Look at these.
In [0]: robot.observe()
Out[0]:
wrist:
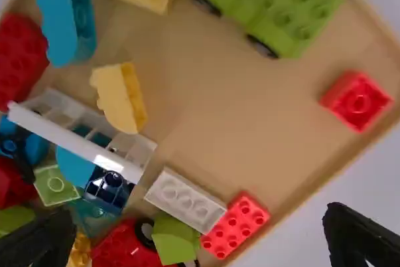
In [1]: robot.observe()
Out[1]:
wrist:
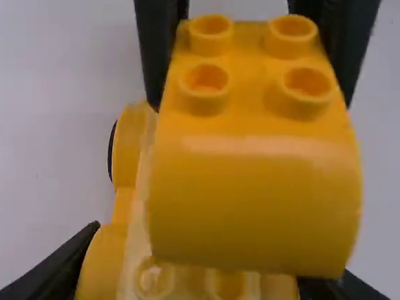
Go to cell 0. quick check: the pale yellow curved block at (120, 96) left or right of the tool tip left
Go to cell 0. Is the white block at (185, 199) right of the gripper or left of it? left
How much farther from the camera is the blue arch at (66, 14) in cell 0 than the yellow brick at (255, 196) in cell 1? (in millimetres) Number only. 115
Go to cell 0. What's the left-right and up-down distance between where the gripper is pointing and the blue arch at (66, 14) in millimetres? 81 left, then 63 up
